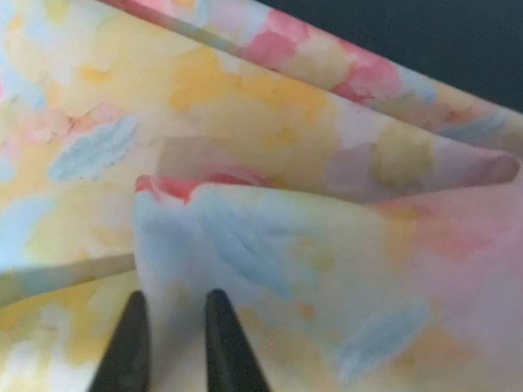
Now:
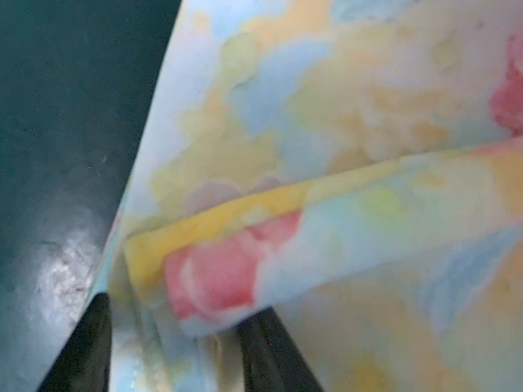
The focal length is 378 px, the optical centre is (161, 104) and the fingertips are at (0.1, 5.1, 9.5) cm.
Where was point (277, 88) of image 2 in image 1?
[15, 235]
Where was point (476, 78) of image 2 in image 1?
[172, 215]
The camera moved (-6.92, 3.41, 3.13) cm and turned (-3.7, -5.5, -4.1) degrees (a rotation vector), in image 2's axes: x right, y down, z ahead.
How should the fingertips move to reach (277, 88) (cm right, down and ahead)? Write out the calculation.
Match in image 1: (15, 235)
Lens distortion: small
Corrected for the turn = (15, 235) rotated by (3.7, 5.5, 4.1) degrees = (50, 196)
Shift in x = 50 - 277 = -227 px
Pixels from centre = 50 - 161 = -111 px
Depth = (focal length · move right - pixels from centre · move ahead) / shift = (378 · (-6.92) - (-111) · 3.13) / (-227) = (-2615.76 - (-347.43)) / (-227) = -2268.33 / (-227) = 10.0 cm
Right of the camera = (x - centre x) · depth / focal length = (277 - 161) · 10.0 / 378 = 3.1 cm
Down from the camera = (y - centre y) · depth / focal length = (88 - 104) · 10.0 / 378 = -0.4 cm
Offset = (right, down, depth) - fingertips = (3.1, -0.4, 10.0) - (0.1, 5.1, 9.5) = (3.0, -5.5, 0.5) cm
Would closing now pinch that exact spot? no
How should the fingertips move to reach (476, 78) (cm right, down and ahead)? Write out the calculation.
Match in image 1: (172, 215)
Lens distortion: small
Corrected for the turn = (172, 215) rotated by (3.7, 5.5, 4.1) degrees = (201, 191)
Shift in x = 201 - 476 = -275 px
Pixels from centre = 201 - 161 = 40 px
Depth = (focal length · move right - pixels from centre · move ahead) / shift = (378 · (-6.92) - 40 · 3.13) / (-275) = (-2615.76 - 125.2) / (-275) = -2740.96 / (-275) = 10.0 cm
Right of the camera = (x - centre x) · depth / focal length = (476 - 161) · 10.0 / 378 = 8.3 cm
Down from the camera = (y - centre y) · depth / focal length = (78 - 104) · 10.0 / 378 = -0.7 cm
Offset = (right, down, depth) - fingertips = (8.3, -0.7, 10.0) - (0.1, 5.1, 9.5) = (8.2, -5.8, 0.5) cm
Would closing now pinch that exact spot? no
